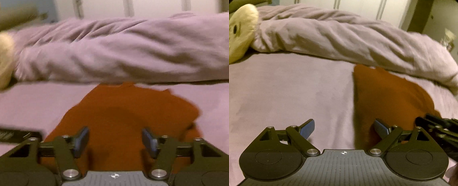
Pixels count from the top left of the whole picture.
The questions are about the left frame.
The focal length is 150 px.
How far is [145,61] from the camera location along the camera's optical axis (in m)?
0.394

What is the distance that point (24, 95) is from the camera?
0.488 m

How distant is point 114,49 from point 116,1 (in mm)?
1868

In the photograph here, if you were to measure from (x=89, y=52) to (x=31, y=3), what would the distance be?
1725 millimetres

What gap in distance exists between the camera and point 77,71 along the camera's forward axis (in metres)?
0.471

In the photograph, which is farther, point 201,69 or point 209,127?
point 201,69

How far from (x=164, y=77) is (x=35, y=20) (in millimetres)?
1880

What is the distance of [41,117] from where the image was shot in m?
0.363

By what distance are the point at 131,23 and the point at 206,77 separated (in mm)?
326

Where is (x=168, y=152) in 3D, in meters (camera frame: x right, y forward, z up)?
(0.030, 0.075, -0.033)

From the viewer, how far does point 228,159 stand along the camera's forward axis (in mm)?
55

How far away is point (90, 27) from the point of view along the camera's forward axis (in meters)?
0.603

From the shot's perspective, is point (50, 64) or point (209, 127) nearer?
point (209, 127)

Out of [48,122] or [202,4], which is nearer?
[48,122]

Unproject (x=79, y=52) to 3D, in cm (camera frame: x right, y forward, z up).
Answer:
(-11.6, 47.4, 13.5)

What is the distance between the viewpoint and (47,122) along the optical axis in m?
0.342

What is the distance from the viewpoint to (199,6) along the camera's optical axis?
59.47 inches
